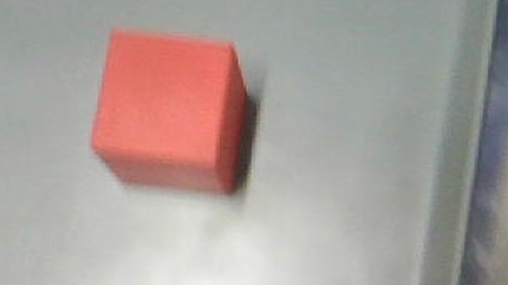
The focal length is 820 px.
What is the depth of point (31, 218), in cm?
25.0
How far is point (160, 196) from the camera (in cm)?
25.1
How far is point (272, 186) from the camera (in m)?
0.250
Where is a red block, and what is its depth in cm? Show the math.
Location: (173, 91)
Edge pixels: (161, 185), (179, 37)
Size in pixels = sqrt((179 - 161)^2 + (185 - 37)^2) = 149 px
Physical size ≈ 4.4 cm
Distance = focal length * physical size / size in pixels = 820 * 4.4 / 149 = 24.2 cm
